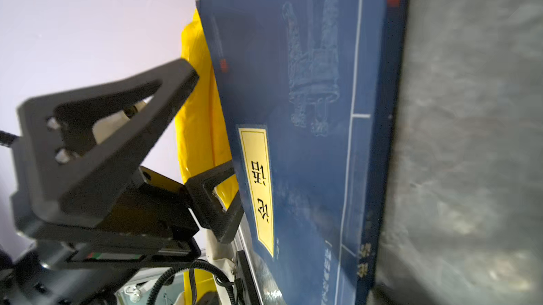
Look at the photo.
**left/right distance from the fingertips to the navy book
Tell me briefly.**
0.7 centimeters right to line up with the navy book.

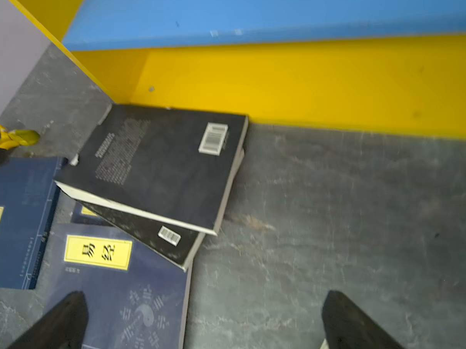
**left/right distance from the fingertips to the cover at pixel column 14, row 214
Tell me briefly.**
29.1 centimeters left to line up with the cover at pixel column 14, row 214.

